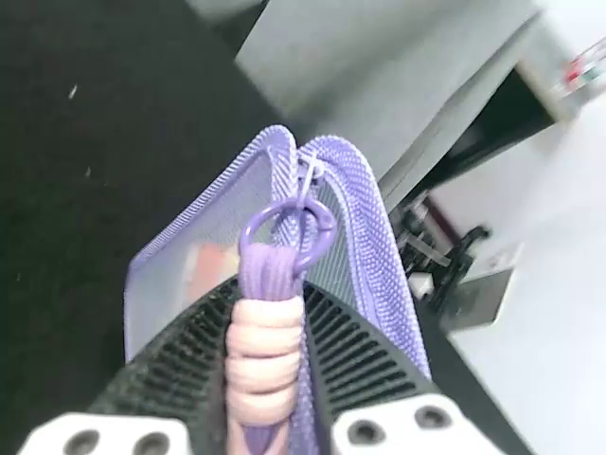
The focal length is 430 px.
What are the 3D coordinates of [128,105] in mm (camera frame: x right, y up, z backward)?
(-152, 105, -388)

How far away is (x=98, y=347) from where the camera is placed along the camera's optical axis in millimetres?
295

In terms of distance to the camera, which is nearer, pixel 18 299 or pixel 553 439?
pixel 18 299

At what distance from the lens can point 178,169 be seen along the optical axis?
1.280 feet

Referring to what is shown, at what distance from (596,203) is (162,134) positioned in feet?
4.389

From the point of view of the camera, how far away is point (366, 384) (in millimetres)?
89

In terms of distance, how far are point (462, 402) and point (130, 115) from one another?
456 mm

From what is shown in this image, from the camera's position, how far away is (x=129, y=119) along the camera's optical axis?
38.2 centimetres

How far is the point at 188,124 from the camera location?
1.372ft

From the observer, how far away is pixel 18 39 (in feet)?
1.160

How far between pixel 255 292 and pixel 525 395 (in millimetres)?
1011

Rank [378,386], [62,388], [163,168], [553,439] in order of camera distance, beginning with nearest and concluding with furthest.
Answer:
[378,386]
[62,388]
[163,168]
[553,439]

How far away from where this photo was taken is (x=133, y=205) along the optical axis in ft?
1.153

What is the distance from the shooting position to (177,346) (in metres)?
0.099

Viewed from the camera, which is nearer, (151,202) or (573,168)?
(151,202)

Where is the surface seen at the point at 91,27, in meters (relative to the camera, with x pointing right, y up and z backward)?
(-0.192, 0.182, -0.402)

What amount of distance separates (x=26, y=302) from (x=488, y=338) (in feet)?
3.751
